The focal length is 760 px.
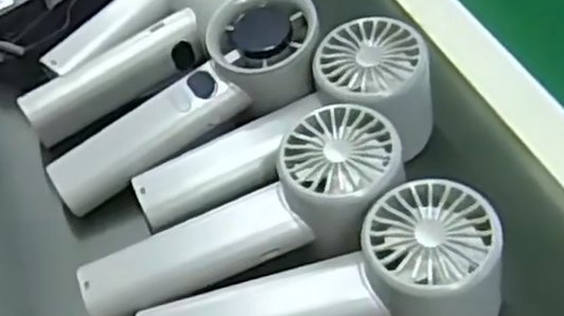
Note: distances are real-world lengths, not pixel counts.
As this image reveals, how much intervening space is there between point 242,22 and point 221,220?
110 mm

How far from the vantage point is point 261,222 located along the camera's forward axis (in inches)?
13.71

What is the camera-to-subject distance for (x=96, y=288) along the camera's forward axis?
0.340 metres

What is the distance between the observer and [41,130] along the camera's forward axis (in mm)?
415

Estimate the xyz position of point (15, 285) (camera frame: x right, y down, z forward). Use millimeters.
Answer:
(-133, 64, 372)

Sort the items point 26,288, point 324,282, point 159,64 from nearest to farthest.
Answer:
point 324,282 < point 26,288 < point 159,64

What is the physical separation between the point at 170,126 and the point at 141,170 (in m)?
0.027

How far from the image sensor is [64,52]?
17.30 inches

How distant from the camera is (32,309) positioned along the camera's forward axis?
0.364m

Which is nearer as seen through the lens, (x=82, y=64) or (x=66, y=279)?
(x=66, y=279)

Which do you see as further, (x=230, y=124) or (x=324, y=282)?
(x=230, y=124)

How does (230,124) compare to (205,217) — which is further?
(230,124)

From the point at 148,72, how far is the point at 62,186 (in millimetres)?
83

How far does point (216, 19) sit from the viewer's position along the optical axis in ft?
1.293

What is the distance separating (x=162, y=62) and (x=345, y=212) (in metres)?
0.158

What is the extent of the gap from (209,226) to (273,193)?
1.34 inches

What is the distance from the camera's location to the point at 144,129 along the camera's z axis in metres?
0.391

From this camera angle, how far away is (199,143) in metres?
0.389

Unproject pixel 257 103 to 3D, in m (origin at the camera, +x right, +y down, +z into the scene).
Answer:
(-0.013, -0.028, 0.393)

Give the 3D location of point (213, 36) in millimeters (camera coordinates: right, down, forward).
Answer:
(-35, -63, 393)

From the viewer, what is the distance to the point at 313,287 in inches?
12.75

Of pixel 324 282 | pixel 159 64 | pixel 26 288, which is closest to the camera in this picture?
pixel 324 282

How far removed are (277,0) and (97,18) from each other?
0.122 meters
